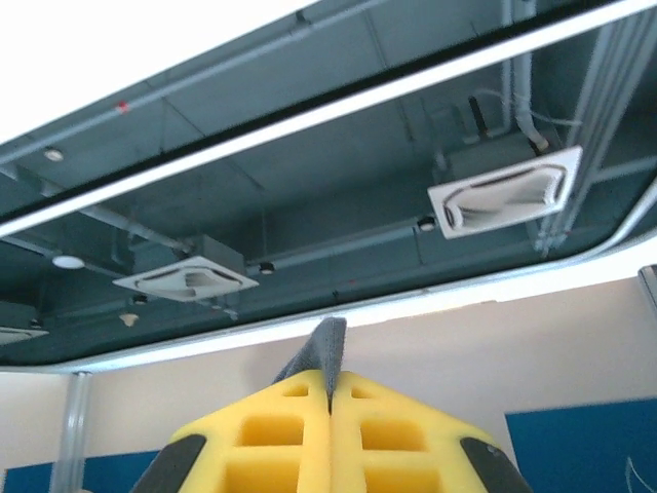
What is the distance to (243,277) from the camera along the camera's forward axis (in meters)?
3.641

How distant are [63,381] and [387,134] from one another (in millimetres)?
2577

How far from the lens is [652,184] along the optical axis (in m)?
2.755

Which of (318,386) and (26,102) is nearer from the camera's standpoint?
(318,386)

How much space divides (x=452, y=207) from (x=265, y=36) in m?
1.782

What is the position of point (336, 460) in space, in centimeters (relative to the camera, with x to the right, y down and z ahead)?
(0.1, 3.1, 5.8)

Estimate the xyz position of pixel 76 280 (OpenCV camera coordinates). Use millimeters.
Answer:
(-2651, 364, 4243)

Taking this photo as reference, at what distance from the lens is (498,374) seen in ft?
2.228

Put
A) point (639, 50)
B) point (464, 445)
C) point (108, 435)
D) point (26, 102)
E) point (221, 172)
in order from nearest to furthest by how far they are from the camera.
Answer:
point (464, 445) < point (108, 435) < point (26, 102) < point (639, 50) < point (221, 172)

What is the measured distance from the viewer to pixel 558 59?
2.306m

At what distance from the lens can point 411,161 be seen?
10.820 feet

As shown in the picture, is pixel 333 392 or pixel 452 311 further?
pixel 452 311

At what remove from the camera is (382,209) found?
3.501 m

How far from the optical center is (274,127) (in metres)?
1.773

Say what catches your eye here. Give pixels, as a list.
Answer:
- t-shirt (325,344)

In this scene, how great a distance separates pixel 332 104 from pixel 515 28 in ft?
2.449

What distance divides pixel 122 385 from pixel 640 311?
1054 millimetres

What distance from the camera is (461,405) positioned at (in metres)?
0.683
